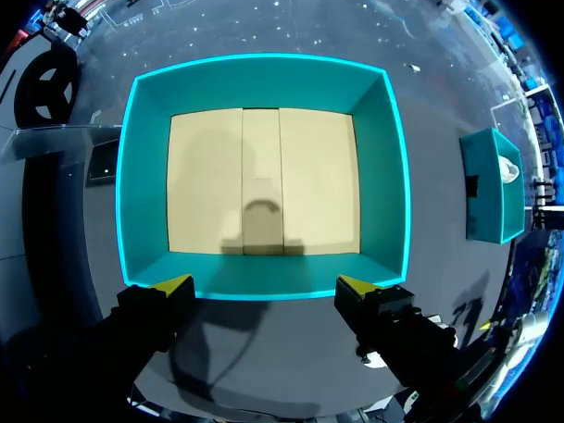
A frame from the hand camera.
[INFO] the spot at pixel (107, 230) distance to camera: 12.2 in
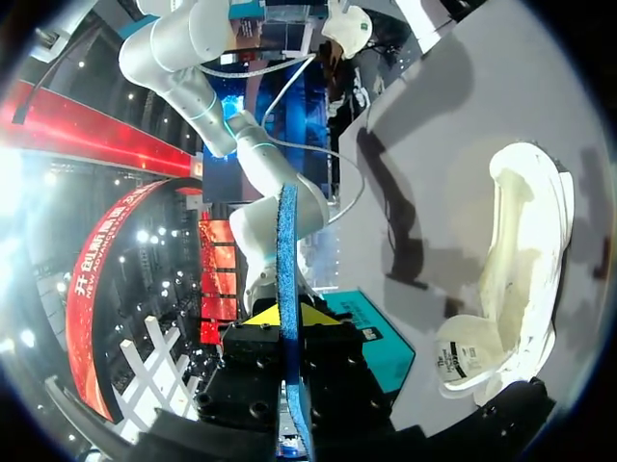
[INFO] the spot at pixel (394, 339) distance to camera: 15.2 in
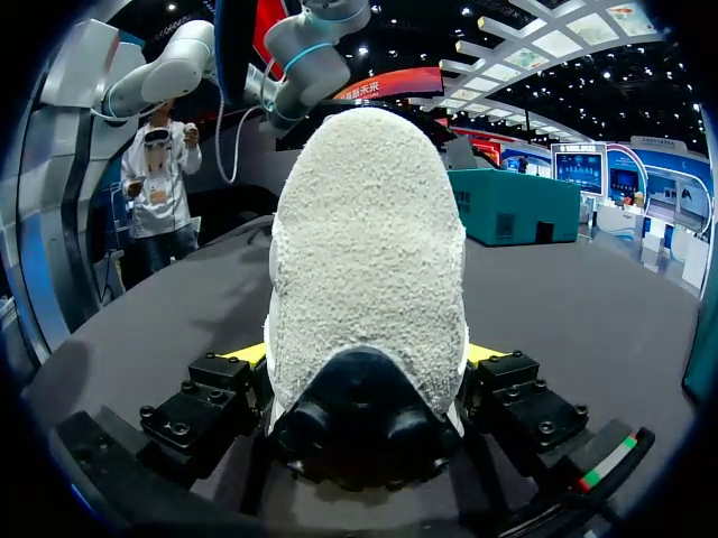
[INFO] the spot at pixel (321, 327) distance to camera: 2.4 in
